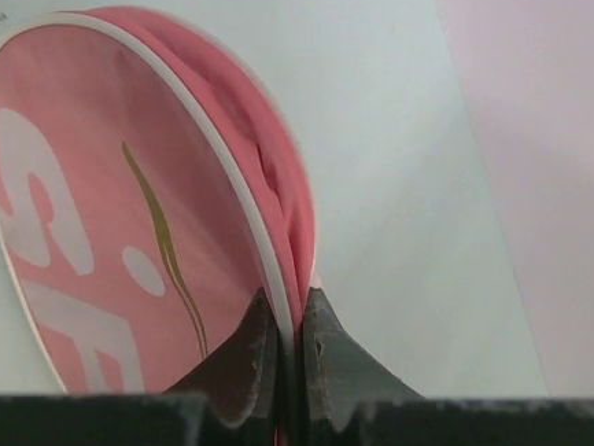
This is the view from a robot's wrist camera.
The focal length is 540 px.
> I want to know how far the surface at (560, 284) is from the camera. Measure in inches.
28.8
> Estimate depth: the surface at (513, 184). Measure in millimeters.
653
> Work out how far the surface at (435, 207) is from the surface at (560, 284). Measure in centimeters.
27.4
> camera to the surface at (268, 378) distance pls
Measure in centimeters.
8.8
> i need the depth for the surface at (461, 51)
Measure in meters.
0.564
